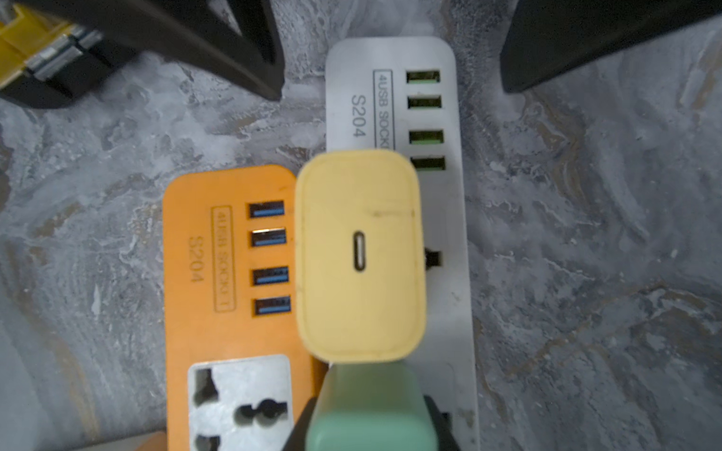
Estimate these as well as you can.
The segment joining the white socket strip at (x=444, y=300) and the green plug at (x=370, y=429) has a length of 2.3 inches.
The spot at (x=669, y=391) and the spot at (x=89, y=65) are 10.9 inches apart.
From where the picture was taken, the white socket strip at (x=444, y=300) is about 4.4 inches away.
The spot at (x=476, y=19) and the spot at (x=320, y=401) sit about 6.4 inches from each other.
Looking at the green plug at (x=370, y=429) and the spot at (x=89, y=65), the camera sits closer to the green plug at (x=370, y=429).
